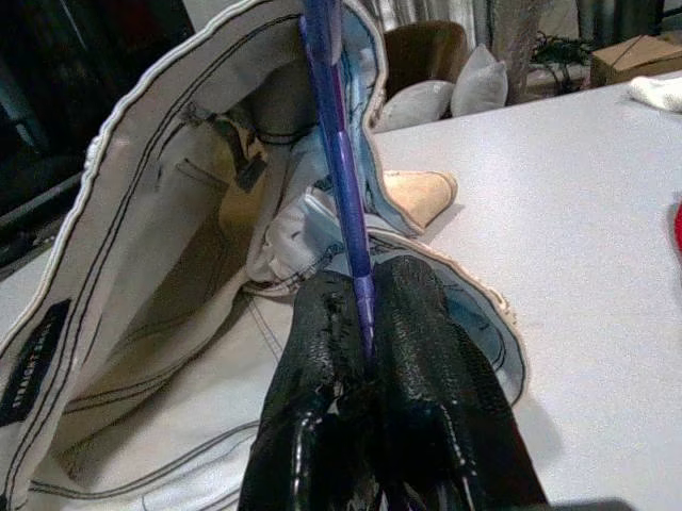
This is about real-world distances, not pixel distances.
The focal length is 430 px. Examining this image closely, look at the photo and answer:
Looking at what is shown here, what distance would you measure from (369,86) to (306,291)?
0.100 metres

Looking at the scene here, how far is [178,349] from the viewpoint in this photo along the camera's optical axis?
0.300 metres

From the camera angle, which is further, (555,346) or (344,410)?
(555,346)

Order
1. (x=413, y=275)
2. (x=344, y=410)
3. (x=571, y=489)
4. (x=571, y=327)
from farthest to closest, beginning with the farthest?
(x=571, y=327) > (x=571, y=489) > (x=413, y=275) > (x=344, y=410)

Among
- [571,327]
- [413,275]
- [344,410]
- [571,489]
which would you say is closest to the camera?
[344,410]

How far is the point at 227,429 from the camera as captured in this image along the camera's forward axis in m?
0.257

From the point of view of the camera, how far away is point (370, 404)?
0.211 feet

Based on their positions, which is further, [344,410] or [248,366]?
[248,366]

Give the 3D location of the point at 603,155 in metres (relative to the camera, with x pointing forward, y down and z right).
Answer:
(0.447, -0.098, 0.271)

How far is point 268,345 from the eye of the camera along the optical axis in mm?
298

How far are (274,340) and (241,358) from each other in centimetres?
2.5

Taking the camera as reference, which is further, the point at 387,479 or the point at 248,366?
the point at 248,366

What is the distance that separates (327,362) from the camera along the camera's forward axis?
0.210 feet

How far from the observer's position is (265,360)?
28.9 cm

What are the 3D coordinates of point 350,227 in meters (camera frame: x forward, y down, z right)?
(0.090, -0.005, 0.002)

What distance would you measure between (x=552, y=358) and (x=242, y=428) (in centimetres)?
18.8

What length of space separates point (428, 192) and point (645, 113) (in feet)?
1.010

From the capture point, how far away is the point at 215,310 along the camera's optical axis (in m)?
0.316

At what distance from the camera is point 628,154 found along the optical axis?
0.435 meters

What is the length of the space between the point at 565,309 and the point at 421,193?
16.9 centimetres

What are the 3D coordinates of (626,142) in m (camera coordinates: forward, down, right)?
(0.458, -0.115, 0.302)

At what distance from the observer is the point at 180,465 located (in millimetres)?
248

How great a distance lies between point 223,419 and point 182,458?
0.098 ft
